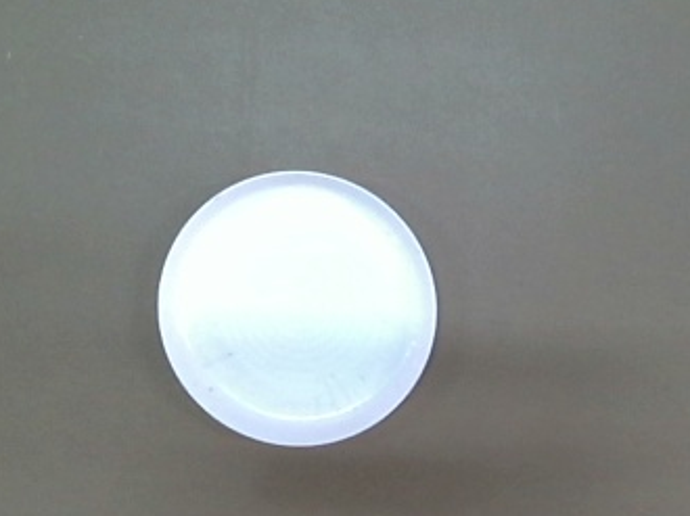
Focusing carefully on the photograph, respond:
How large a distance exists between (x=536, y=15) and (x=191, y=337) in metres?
0.311

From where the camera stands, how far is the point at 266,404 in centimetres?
55.9

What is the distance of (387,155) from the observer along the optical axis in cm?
54.8

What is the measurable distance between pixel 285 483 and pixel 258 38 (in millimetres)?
302

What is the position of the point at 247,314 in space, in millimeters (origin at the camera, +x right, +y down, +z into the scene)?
(-65, 39, 554)

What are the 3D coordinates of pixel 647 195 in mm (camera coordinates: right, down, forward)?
(204, -42, 544)

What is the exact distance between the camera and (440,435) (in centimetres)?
56.0

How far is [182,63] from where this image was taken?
549mm

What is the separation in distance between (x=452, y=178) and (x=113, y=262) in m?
0.235

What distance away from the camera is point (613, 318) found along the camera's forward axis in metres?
0.550

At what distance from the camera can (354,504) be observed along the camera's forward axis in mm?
566

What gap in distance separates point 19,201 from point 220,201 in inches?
5.38

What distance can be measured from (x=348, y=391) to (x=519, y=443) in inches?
5.03

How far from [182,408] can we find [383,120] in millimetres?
240

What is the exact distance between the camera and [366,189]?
1.804 ft

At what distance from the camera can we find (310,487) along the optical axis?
0.566 meters

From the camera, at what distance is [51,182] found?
55.7 cm

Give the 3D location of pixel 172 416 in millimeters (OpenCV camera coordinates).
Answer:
(-120, 112, 566)
